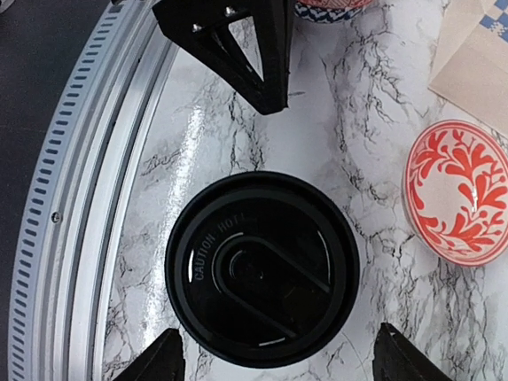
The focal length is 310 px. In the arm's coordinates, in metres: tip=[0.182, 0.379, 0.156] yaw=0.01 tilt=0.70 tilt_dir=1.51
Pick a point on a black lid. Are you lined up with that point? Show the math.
Black lid: at (262, 255)
Where the gripper would land if lowered vertically: (276, 333)
Error right in the picture ≈ -0.005 m
Error up in the picture ≈ 0.032 m
Picture right, in the arm's axes = (cos(yaw), sin(yaw)) = (cos(0.01), sin(0.01)) = (1.000, 0.010)
Picture up, in the arm's axes = (-sin(yaw), cos(yaw)) = (-0.010, 1.000)
Move = error right * picture right + error up * picture up = -0.005 * (1.000, 0.010) + 0.032 * (-0.010, 1.000) = (-0.005, 0.032) m
New position = tip + move = (0.182, 0.379) + (-0.005, 0.032) = (0.177, 0.411) m
Length of the move = sqrt((-0.005)^2 + 0.032^2) = 0.032 m
Lined up (within 0.02 m)? 0.032 >= 0.02, so no
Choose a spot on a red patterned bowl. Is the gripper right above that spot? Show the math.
Red patterned bowl: at (462, 193)
Where the gripper would land if lowered vertically: (276, 333)
Error right in the picture ≈ 0.176 m
Error up in the picture ≈ 0.083 m
Picture right, in the arm's axes = (cos(yaw), sin(yaw)) = (cos(0.01), sin(0.01)) = (1.000, 0.010)
Picture up, in the arm's axes = (-sin(yaw), cos(yaw)) = (-0.010, 1.000)
Move = error right * picture right + error up * picture up = 0.176 * (1.000, 0.010) + 0.083 * (-0.010, 1.000) = (0.175, 0.085) m
New position = tip + move = (0.182, 0.379) + (0.175, 0.085) = (0.357, 0.464) m
Length of the move = sqrt(0.175^2 + 0.085^2) = 0.195 m
Lined up (within 0.02 m)? 0.195 >= 0.02, so no
